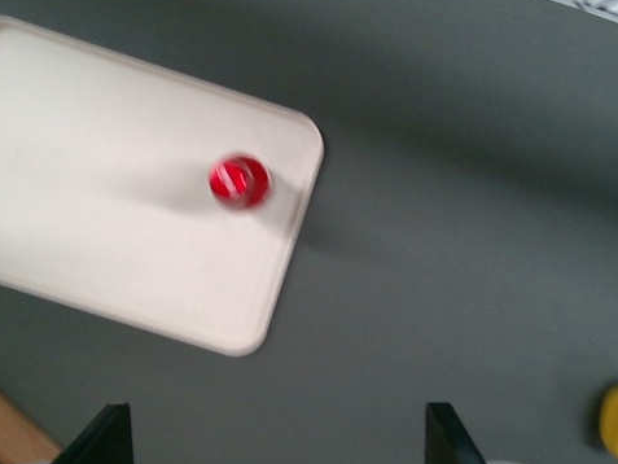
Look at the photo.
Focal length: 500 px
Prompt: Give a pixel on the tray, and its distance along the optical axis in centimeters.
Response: <39, 189>, 53.0 centimetres

